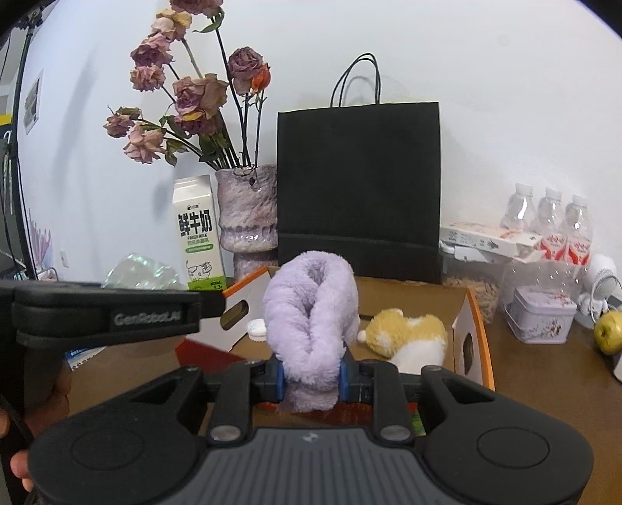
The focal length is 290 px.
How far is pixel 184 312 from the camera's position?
4.53 inches

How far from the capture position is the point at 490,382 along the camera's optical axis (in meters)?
0.193

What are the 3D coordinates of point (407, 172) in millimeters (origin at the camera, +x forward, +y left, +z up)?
(355, -129, 145)

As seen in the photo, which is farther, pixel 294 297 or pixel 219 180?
pixel 219 180

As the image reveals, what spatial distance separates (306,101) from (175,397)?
21.64 inches

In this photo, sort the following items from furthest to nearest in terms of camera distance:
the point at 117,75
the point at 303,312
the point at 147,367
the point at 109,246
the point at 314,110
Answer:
1. the point at 109,246
2. the point at 117,75
3. the point at 314,110
4. the point at 147,367
5. the point at 303,312

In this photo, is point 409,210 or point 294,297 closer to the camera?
point 294,297

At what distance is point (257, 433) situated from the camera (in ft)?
0.184

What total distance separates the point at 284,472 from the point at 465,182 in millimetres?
511

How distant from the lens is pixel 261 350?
0.381m

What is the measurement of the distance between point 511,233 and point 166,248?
0.804m

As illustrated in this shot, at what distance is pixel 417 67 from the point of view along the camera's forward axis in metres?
0.377

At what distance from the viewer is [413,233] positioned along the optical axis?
14.99 inches

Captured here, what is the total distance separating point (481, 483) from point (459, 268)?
40.5 centimetres

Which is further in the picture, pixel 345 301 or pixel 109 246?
pixel 109 246

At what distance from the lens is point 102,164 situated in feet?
2.422

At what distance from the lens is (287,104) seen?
48.7 cm

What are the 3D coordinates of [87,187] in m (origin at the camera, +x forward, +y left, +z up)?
(0.811, 0.855, 0.352)

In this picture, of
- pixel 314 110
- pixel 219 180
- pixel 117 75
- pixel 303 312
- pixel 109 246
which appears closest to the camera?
pixel 303 312

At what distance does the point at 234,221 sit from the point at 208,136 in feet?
0.531

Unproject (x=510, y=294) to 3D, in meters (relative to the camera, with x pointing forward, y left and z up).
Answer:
(0.405, -0.336, -0.024)

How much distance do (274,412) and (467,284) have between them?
32.3 cm

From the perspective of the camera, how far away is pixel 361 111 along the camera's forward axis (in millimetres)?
354
